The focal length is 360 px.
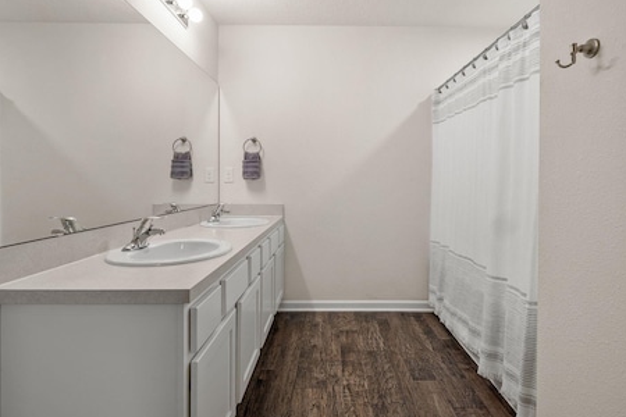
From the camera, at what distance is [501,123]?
178 cm

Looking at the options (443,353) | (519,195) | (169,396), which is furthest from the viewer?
(443,353)

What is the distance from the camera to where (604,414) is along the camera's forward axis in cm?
97

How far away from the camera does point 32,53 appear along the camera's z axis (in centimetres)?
113

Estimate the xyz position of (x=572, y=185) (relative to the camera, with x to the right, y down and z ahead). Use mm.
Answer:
(794, -71, 1067)

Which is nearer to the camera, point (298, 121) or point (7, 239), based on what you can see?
point (7, 239)

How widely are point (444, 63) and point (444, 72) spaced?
8cm

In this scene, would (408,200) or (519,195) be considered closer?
(519,195)

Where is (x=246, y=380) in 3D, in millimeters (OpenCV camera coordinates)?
(-292, 774, 1718)

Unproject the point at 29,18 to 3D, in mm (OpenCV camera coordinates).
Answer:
(-846, -573, 1115)

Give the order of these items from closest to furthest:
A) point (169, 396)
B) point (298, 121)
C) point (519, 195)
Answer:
1. point (169, 396)
2. point (519, 195)
3. point (298, 121)

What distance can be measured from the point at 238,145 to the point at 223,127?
0.62ft

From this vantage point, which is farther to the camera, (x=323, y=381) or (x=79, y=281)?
(x=323, y=381)

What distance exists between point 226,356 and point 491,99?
1797 mm

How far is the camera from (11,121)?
1.07 meters

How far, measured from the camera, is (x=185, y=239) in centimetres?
171

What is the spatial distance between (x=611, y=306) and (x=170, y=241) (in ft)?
5.36

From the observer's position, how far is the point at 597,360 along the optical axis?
0.99 meters

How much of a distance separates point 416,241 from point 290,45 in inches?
74.4

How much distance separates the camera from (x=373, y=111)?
2891mm

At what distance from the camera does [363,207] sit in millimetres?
2951

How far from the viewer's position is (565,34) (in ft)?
3.56

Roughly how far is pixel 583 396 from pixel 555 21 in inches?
46.1
